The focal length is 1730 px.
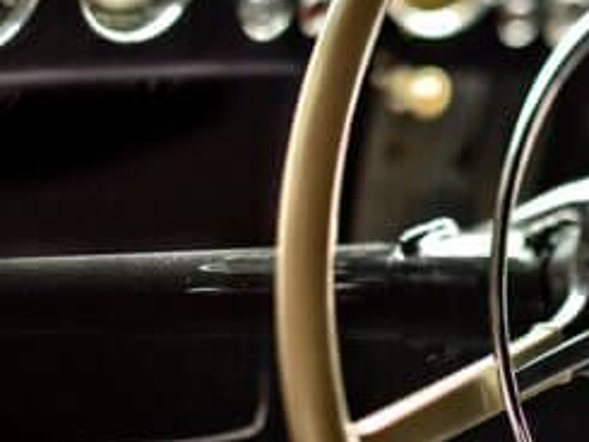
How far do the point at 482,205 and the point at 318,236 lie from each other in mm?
311

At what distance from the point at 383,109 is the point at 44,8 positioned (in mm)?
244

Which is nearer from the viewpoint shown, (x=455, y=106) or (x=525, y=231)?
(x=525, y=231)

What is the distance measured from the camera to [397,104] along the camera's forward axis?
1.15 meters

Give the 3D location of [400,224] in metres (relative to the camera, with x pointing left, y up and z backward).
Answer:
(-0.06, 0.00, -0.99)

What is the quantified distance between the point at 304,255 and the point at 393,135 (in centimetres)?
33

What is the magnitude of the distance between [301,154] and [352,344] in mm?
149

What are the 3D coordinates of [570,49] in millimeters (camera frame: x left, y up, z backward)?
(-143, 89, -892)

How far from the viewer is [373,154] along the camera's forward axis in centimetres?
111

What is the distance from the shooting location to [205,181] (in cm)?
106

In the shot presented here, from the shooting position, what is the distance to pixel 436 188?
1.09 meters

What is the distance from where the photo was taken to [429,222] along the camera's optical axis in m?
0.98

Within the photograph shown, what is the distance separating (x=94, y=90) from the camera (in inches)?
40.9

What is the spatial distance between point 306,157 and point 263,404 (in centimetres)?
28

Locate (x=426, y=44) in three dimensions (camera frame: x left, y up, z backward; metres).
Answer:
(-0.09, 0.12, -1.18)

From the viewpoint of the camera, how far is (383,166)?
1.10 meters

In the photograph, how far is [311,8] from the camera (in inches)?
44.3

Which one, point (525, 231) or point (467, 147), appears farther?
point (467, 147)

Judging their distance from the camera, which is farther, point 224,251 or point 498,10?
point 498,10

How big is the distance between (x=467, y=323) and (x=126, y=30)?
1.00ft

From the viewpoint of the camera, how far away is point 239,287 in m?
0.97
